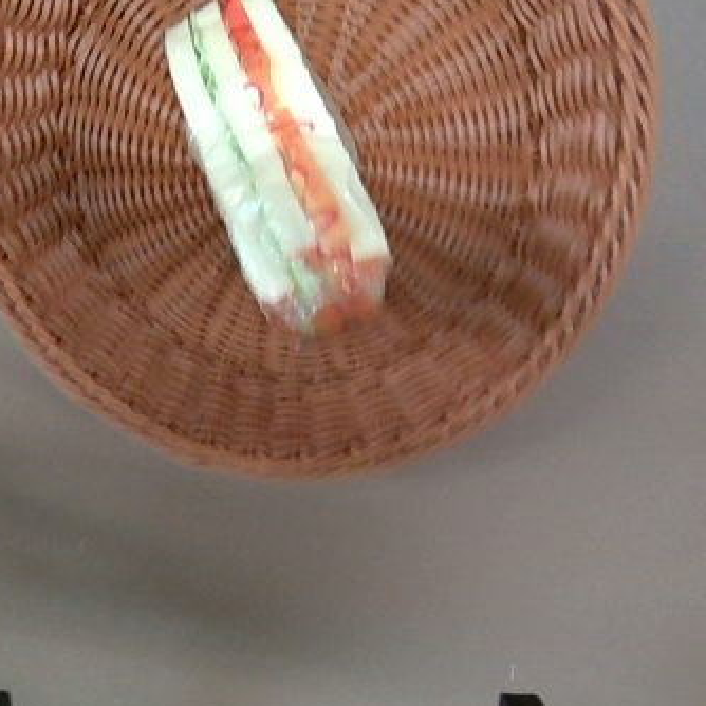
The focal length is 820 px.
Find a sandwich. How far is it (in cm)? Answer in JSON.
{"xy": [273, 157], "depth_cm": 29.8}
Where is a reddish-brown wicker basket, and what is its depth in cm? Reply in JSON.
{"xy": [508, 242], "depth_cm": 38.8}
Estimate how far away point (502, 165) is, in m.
0.372
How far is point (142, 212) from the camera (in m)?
0.387
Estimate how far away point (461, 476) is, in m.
0.453
